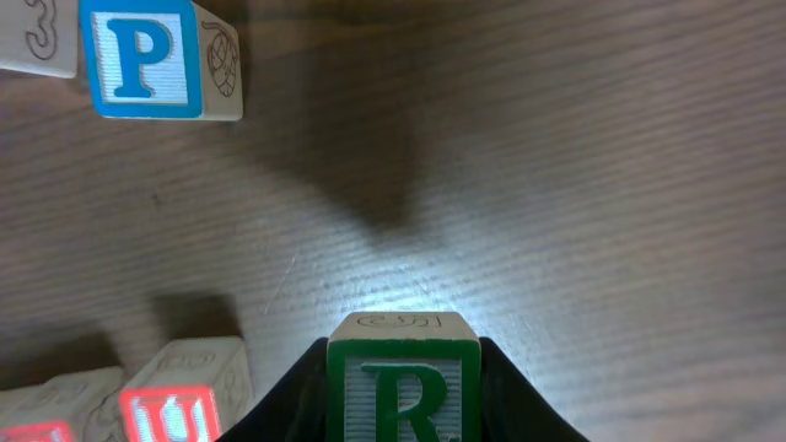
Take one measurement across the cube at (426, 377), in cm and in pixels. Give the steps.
Actual size ≈ 2.8 cm
Opposite edges: (328, 377), (479, 377)
Apparent size = 479 − 328 = 151 px
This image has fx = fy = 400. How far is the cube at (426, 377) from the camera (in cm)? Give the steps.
Distance = focal length × actual size / apparent size = 400 × 2.8 / 151 = 7.4 cm
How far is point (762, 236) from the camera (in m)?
0.147
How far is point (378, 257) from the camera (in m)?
0.148
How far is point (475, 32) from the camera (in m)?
0.130
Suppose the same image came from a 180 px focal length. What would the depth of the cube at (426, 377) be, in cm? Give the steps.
Distance = focal length × actual size / apparent size = 180 × 2.8 / 151 = 3.3 cm
